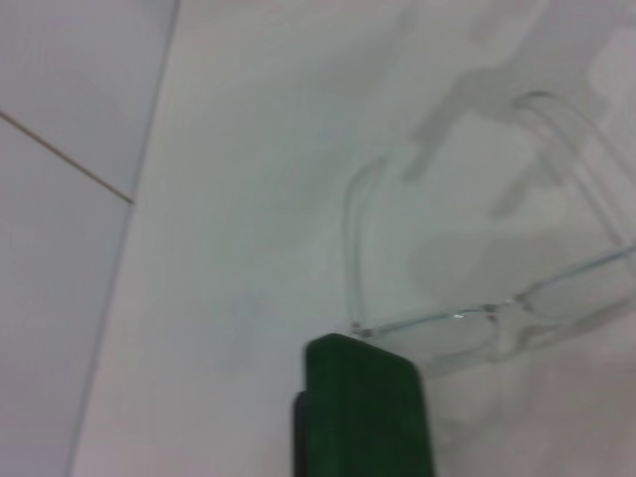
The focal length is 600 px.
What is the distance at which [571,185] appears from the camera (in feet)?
1.023

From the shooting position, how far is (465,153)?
355 millimetres

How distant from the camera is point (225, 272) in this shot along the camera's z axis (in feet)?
1.360

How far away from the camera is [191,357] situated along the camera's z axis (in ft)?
1.298

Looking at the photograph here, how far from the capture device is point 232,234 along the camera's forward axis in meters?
0.428

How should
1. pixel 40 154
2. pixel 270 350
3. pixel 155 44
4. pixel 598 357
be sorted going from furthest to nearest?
pixel 155 44 → pixel 40 154 → pixel 270 350 → pixel 598 357

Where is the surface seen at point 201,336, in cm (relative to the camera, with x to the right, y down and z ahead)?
(-7.3, 6.3, 40.0)

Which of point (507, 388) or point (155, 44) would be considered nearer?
point (507, 388)

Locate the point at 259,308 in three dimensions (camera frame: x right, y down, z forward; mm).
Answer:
(-33, 43, 384)

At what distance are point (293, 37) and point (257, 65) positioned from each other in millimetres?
37

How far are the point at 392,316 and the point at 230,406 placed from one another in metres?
0.113

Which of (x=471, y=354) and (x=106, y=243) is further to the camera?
(x=106, y=243)

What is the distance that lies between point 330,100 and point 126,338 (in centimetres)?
22.5

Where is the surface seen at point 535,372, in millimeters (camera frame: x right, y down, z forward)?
(102, 60, 278)

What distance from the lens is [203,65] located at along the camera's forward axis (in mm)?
544

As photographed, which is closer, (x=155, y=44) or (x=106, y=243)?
(x=106, y=243)

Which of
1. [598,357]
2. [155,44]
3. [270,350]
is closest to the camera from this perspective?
[598,357]

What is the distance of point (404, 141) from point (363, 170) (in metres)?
0.032

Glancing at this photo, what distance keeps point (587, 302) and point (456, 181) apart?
103mm

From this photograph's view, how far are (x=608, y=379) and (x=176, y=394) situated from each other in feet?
0.825

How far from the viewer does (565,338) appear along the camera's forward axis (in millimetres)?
278

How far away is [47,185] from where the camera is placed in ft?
1.417

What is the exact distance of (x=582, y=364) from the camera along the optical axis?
0.884 feet
